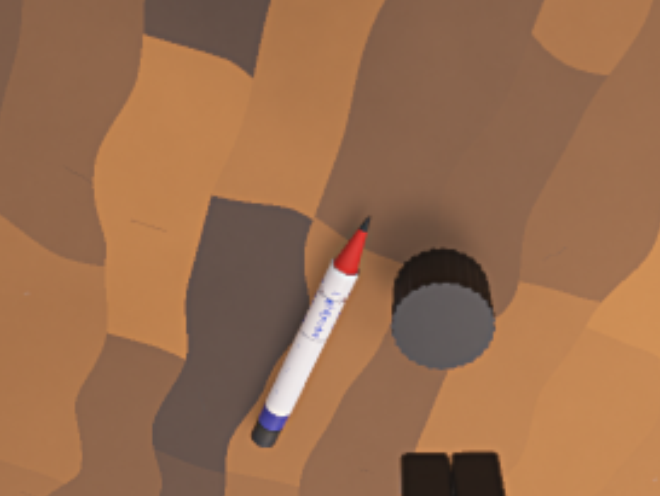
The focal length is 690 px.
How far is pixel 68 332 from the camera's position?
0.229m

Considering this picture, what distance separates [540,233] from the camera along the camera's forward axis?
194 millimetres

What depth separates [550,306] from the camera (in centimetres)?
20.5

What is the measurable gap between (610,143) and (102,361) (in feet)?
0.554

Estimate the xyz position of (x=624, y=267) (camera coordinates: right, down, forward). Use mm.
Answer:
(87, 6, 196)

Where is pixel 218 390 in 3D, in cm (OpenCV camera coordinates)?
(-3.5, 4.6, 23.4)

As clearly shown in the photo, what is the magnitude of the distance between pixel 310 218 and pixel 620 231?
8.9cm

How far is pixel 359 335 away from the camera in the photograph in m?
0.218

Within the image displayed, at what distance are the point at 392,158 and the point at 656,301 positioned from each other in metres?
0.091

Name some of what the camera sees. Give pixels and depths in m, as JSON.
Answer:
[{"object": "pen", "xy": [310, 339], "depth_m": 0.210}, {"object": "cap", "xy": [441, 310], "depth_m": 0.188}]

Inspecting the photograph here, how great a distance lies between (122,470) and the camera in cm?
25.5

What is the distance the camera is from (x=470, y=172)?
188 millimetres

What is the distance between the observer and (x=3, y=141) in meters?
0.200

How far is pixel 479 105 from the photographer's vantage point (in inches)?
7.04

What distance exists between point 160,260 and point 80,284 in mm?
27
